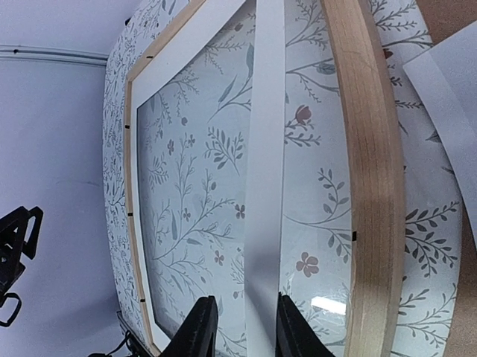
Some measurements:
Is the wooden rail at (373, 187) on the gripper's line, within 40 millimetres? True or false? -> false
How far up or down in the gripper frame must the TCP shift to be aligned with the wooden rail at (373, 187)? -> 42 millimetres up
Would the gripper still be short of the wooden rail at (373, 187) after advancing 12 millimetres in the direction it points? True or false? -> true
